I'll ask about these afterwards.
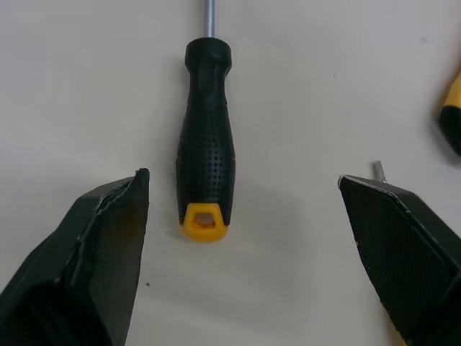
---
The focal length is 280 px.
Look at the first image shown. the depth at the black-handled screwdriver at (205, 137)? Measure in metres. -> About 0.122 m
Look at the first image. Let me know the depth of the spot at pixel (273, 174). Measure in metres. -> About 0.127 m
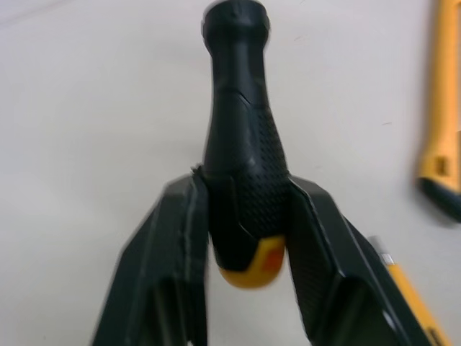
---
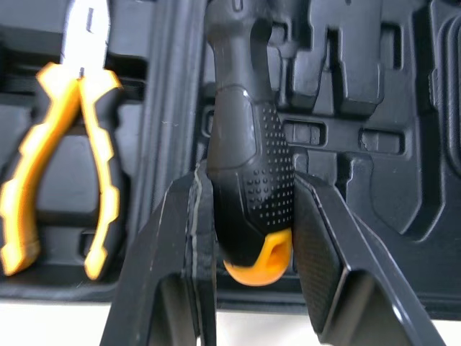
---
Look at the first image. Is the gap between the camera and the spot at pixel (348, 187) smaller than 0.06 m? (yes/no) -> No
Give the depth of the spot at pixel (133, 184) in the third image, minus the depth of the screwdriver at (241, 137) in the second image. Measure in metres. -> 0.063 m
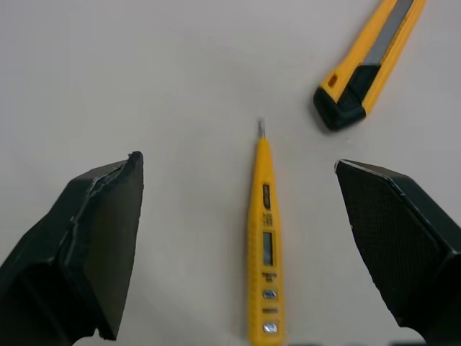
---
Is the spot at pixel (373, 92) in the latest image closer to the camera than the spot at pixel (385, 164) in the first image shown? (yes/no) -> No
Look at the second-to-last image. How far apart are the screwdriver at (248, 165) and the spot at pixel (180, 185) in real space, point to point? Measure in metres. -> About 0.019 m
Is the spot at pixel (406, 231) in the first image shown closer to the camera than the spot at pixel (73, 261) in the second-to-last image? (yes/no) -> Yes
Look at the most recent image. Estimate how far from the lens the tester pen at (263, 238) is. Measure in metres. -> About 0.145 m
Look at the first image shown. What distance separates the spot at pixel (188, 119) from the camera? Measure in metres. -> About 0.125 m
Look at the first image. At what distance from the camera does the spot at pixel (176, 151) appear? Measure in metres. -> About 0.129 m
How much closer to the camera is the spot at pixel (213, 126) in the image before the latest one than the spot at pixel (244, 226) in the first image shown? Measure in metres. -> 0.039 m
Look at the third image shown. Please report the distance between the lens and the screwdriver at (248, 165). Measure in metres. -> About 0.077 m
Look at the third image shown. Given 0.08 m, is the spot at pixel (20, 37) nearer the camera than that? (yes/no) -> No
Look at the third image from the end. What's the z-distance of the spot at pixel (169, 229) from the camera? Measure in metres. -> About 0.063 m
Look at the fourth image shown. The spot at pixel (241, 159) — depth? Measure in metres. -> About 0.173 m
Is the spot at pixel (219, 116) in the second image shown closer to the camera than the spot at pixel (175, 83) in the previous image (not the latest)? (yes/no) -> Yes
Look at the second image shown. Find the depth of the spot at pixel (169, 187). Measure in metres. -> About 0.073 m
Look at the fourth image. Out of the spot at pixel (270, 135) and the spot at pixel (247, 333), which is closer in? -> The spot at pixel (247, 333)
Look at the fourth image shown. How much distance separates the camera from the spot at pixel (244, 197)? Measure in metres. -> About 0.162 m
